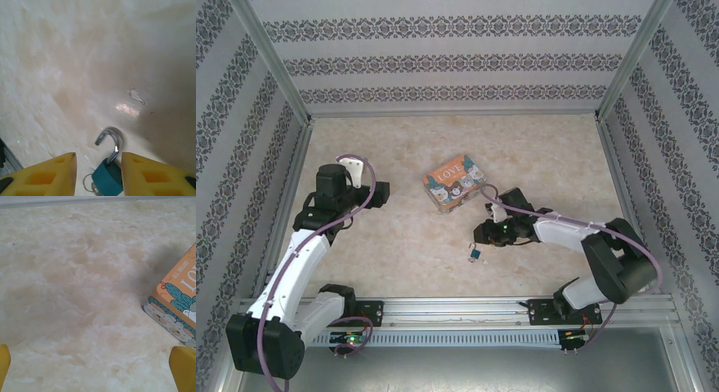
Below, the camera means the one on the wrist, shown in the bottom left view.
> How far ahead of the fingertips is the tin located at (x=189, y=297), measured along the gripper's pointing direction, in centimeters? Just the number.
15.7
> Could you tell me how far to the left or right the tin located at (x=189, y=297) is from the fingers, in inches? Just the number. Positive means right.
6.2
